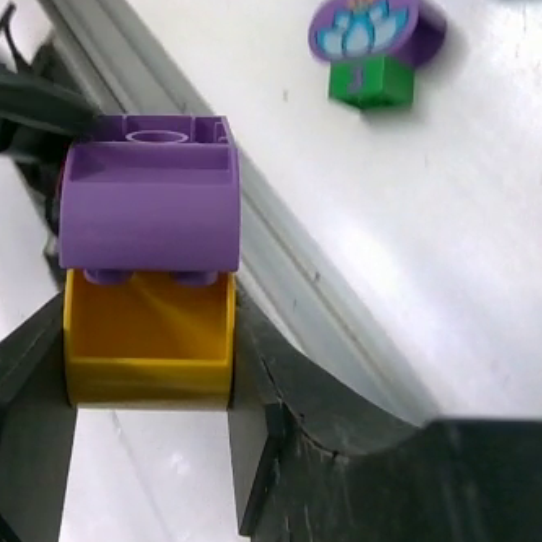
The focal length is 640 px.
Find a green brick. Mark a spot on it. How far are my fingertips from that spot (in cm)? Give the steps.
Where the fingertips would meet: at (153, 303), depth ≈ 14.9 cm
Green brick: at (368, 83), depth ≈ 31.9 cm
Forward = object depth - fingertip depth = 31.9 - 14.9 = 17.0 cm
Right of the fingertips ≈ 10.1 cm
Down from the fingertips ≈ -8.8 cm
Distance = √(forward² + right² + down²) = √(17.0² + 10.1² + (-8.8)²) = 21.6 cm
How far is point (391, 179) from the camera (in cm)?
33.8
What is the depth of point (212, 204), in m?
0.112
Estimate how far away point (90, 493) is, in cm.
49.6
